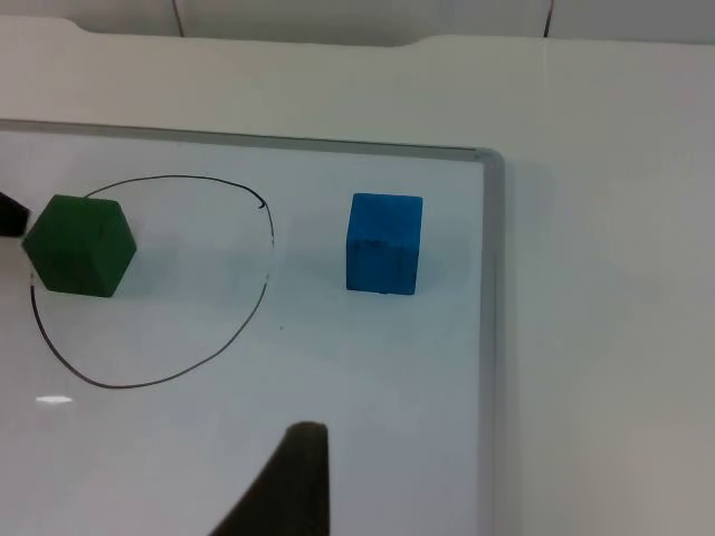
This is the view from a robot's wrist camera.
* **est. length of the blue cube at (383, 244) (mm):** 69
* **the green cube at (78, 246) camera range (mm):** 450
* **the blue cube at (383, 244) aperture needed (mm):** 48
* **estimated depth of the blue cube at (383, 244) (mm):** 444
